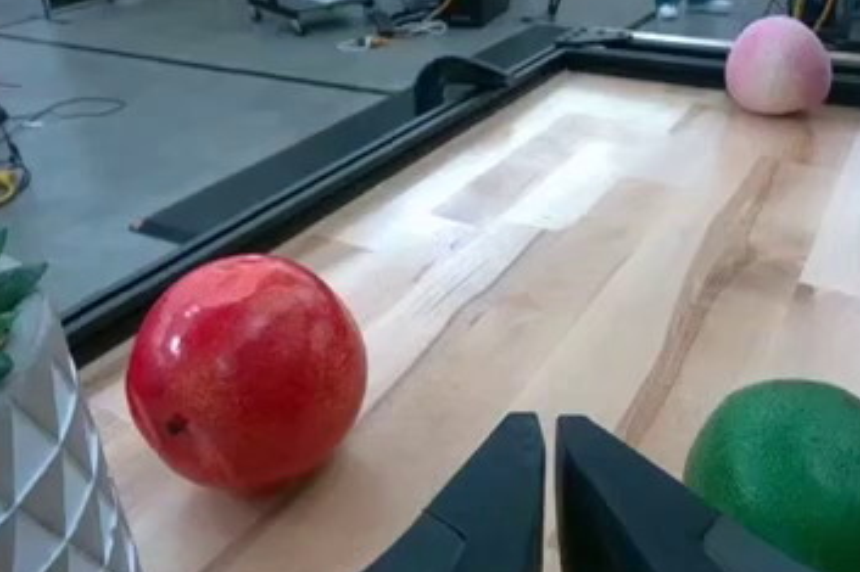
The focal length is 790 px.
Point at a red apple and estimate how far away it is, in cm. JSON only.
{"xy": [244, 385], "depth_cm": 25.0}
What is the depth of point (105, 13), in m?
5.043
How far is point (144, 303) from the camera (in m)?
0.387
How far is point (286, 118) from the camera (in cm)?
341.0
